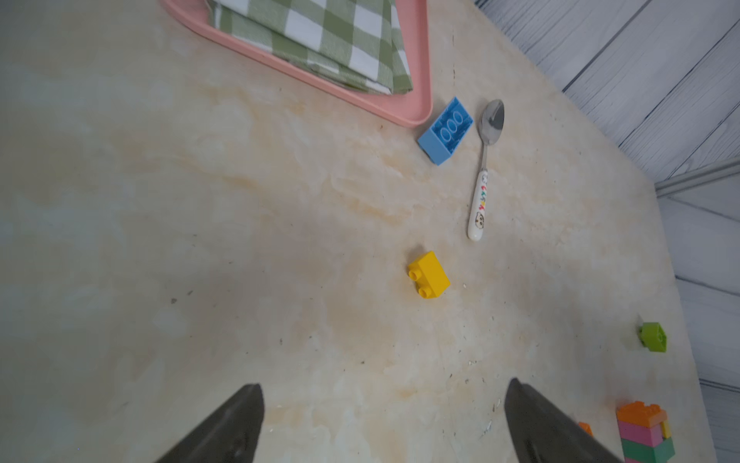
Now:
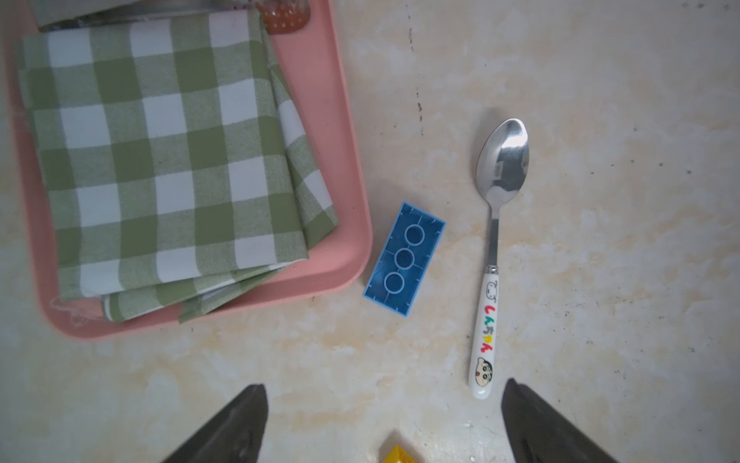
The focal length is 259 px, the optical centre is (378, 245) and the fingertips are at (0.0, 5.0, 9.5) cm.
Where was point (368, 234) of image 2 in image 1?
[430, 105]
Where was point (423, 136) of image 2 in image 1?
[454, 86]
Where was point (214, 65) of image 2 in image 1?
out of view
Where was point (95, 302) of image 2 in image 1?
[201, 3]
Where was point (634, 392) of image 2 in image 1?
[539, 278]
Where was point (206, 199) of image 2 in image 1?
[334, 10]
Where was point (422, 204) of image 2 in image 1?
[462, 108]
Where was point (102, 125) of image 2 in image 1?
out of view
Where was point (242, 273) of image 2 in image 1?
[346, 71]
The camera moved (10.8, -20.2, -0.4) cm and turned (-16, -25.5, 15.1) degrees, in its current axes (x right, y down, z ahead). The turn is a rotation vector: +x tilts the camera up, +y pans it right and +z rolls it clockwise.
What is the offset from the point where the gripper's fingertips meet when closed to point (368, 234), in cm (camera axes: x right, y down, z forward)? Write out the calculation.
Match in image 1: (430, 105)
Lens distortion: small
Without the rotation = (430, 105) rotated by (16, 25.5, -15.1) degrees = (531, -91)
Parallax in y = -91 - 234 = -325 px
Pixels from centre = -91 - 245 = -336 px
Depth = (focal length · move down - pixels from centre · move ahead) / parallax = (259 · (-20.2) - (-336) · (-0.4)) / (-325) = (-5231.8 - 134.4) / (-325) = -5366.2 / (-325) = 16.5 cm
Right of the camera = (x - centre x) · depth / focal length = (368 - 378) · 16.5 / 259 = -0.6 cm
Down from the camera = (y - centre y) · depth / focal length = (234 - 245) · 16.5 / 259 = -0.7 cm
Offset = (right, down, depth) - fingertips = (-0.6, -0.7, 16.5) - (0.0, 5.0, 9.5) = (-0.6, -5.7, 7.0) cm
Is that point where the fingertips would close? no
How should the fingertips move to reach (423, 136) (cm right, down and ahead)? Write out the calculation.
Match in image 1: (454, 86)
Lens distortion: small
Without the rotation = (454, 86) rotated by (16, 25.5, -15.1) degrees = (570, -160)
Parallax in y = -160 - 136 = -296 px
Pixels from centre = -160 - 245 = -405 px
Depth = (focal length · move down - pixels from centre · move ahead) / parallax = (259 · (-20.2) - (-405) · (-0.4)) / (-296) = (-5231.8 - 162) / (-296) = -5393.8 / (-296) = 18.2 cm
Right of the camera ≈ 3.2 cm
Down from the camera ≈ -7.2 cm
Offset = (right, down, depth) - fingertips = (3.2, -7.2, 18.2) - (0.0, 5.0, 9.5) = (3.2, -12.2, 8.7) cm
Is that point where the fingertips would close? no
